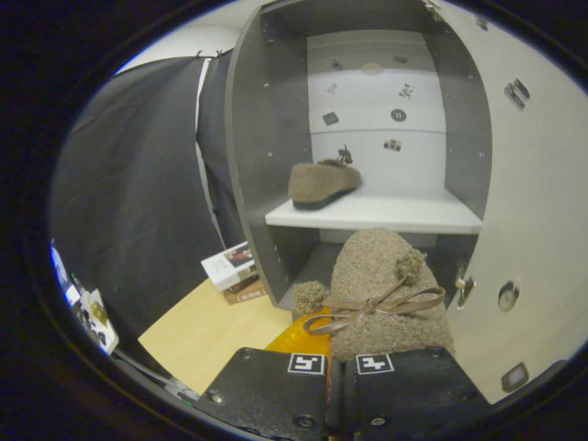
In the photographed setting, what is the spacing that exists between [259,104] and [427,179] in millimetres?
425

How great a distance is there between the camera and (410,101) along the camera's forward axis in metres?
0.332

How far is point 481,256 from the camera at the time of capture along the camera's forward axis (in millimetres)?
173

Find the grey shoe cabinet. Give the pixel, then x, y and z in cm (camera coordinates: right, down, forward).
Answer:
[265,141], at (-5.6, -15.7, 31.8)

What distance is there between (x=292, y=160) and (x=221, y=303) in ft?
1.727

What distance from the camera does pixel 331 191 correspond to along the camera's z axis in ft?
1.112

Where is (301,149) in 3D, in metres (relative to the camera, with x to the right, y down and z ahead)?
(0.011, -0.192, 0.439)

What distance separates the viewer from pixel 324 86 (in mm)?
407

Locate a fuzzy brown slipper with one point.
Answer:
[382, 288]

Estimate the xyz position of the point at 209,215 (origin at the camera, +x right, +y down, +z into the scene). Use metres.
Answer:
(-0.457, -0.032, 0.980)

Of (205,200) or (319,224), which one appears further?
(205,200)

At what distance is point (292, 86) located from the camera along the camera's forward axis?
35.7 centimetres

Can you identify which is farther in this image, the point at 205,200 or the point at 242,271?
the point at 205,200

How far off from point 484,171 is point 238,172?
1.190 ft

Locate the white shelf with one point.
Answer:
[394, 215]

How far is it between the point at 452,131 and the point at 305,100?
37.0cm

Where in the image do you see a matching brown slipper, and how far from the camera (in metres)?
(322, 182), 0.315 metres

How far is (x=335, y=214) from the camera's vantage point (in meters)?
0.298

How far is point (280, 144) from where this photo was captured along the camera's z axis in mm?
359

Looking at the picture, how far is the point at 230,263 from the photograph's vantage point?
575mm

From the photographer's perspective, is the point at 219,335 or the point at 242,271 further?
the point at 242,271
